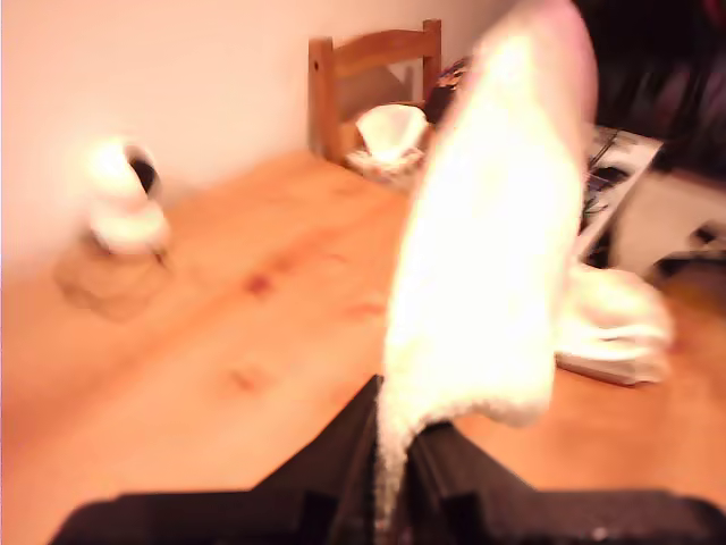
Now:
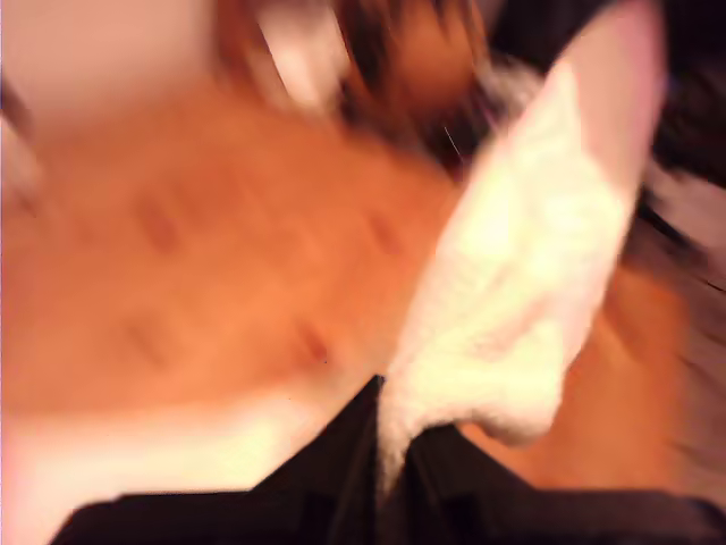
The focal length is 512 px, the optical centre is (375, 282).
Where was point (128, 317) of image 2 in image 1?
[199, 318]
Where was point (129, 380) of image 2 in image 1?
[192, 366]
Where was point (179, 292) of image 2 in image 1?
[242, 301]
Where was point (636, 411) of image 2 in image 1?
[665, 438]
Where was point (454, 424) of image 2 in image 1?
on the gripper
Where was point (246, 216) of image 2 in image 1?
[308, 242]
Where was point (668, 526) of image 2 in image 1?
on the gripper
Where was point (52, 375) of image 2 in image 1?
[134, 357]
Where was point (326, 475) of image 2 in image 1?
on the gripper
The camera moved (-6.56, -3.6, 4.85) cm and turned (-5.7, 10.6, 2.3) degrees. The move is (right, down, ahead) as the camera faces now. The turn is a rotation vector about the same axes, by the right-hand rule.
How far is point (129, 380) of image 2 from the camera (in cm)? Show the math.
Match in image 1: (192, 366)
Lens distortion: small
Corrected for the turn = (192, 366) rotated by (5.7, -10.6, -2.3) degrees = (82, 329)
Parallax in y = 329 - 380 = -51 px
Pixels from centre = 329 - 282 = 47 px
Depth = (focal length × move down - pixels from centre × move ahead) / parallax = (512 × (-3.6) - 47 × 4.85) / (-51) = (-1843.2 - 227.95) / (-51) = -2071.15 / (-51) = 40.6 cm
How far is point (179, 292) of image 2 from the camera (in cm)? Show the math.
Match in image 1: (242, 301)
Lens distortion: small
Corrected for the turn = (242, 301) rotated by (5.7, -10.6, -2.3) degrees = (134, 257)
Parallax in x = 134 - 179 = -45 px
Pixels from centre = 134 - 375 = -241 px
Depth = (focal length × move right - pixels from centre × move ahead) / parallax = (512 × (-6.56) - (-241) × 4.85) / (-45) = (-3358.72 - (-1168.85)) / (-45) = -2189.87 / (-45) = 48.7 cm
